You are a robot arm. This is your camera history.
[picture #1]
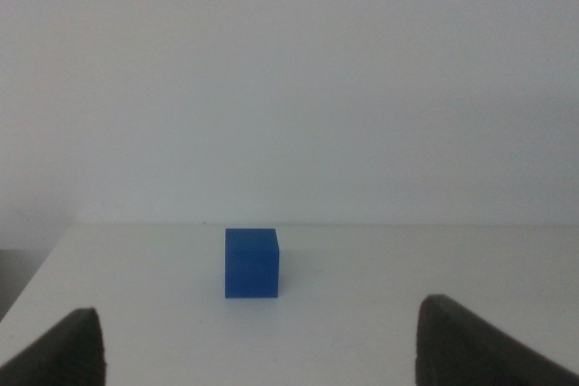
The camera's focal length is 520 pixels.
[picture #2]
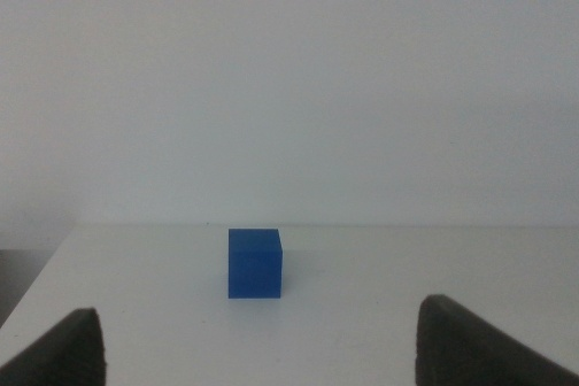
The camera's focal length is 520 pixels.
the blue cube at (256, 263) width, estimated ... 5 centimeters.
